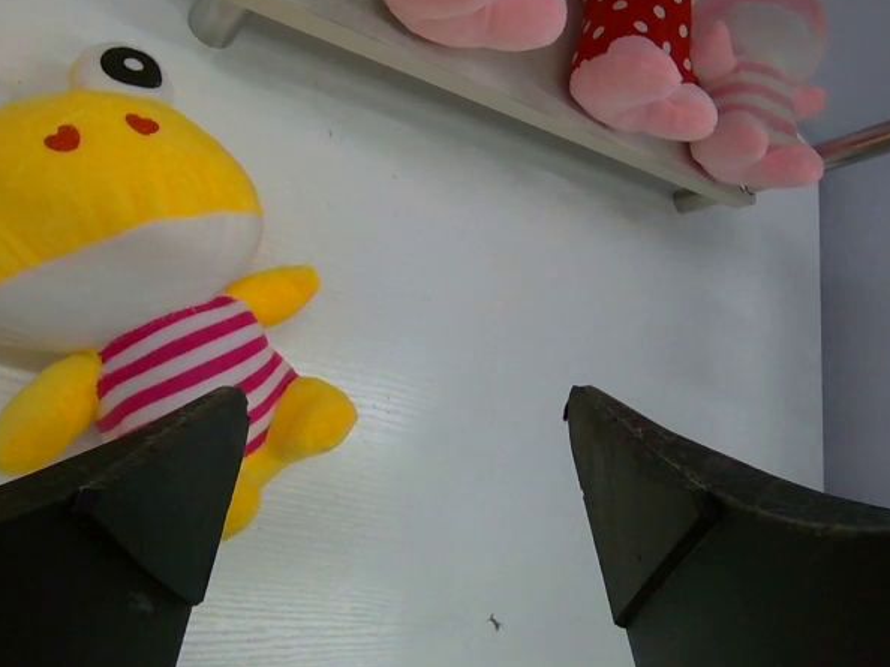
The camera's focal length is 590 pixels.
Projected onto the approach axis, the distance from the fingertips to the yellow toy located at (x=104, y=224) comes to 7.0 cm.
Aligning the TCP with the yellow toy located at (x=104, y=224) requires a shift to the left.
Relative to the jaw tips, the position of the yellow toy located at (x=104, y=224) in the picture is higher.
